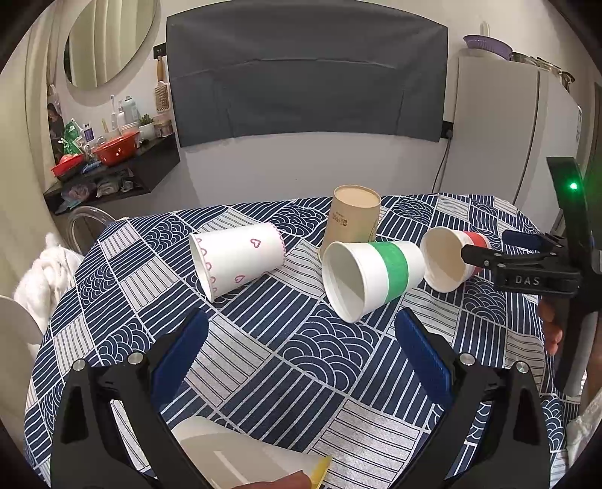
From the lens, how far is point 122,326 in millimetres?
196

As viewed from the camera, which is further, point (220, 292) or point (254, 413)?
point (220, 292)

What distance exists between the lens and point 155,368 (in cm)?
6.0

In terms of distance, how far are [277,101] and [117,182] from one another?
0.678 metres

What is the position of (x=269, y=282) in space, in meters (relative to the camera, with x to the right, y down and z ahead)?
(-0.033, 0.042, 0.256)

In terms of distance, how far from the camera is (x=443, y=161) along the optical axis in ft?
3.073

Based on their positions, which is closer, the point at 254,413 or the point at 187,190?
the point at 254,413

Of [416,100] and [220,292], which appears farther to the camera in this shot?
[416,100]

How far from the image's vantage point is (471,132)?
0.719 m

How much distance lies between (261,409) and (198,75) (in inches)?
38.85

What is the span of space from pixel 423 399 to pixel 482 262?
129 mm

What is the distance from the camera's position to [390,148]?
902 mm

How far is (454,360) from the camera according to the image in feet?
0.208

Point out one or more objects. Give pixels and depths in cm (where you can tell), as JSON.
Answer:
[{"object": "patterned tablecloth", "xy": [263, 361], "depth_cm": 18.3}, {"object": "clear chair", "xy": [73, 227]}, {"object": "white fridge", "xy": [508, 128]}, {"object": "yellow-rimmed white cup", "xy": [248, 455]}, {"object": "heart-printed cup", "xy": [237, 260], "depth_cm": 21.3}, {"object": "tan cup", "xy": [352, 220], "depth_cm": 22.5}]

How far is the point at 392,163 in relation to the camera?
949 mm

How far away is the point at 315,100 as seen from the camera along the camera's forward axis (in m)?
0.760

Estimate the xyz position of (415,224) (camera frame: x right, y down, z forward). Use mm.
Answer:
(190, -34, 344)

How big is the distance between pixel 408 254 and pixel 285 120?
0.788 meters
